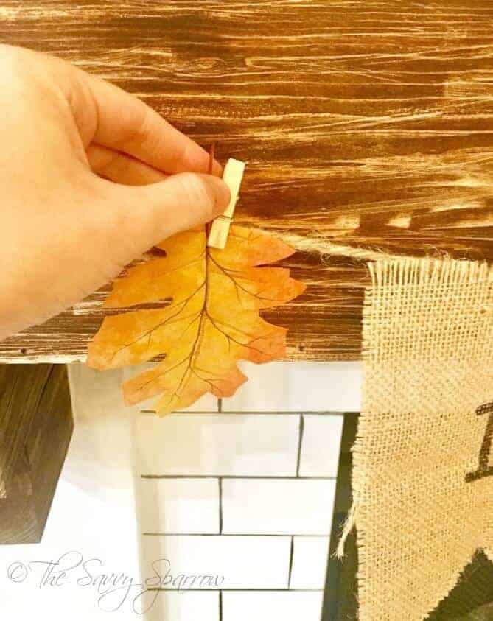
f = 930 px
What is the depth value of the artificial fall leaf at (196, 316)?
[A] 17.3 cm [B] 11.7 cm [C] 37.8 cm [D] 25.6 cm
C

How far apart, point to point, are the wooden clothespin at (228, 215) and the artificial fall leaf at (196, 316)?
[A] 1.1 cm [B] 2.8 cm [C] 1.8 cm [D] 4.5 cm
D

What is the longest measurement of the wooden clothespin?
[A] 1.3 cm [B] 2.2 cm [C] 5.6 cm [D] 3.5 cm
D

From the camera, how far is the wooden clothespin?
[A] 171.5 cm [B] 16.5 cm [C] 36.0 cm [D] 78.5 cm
C

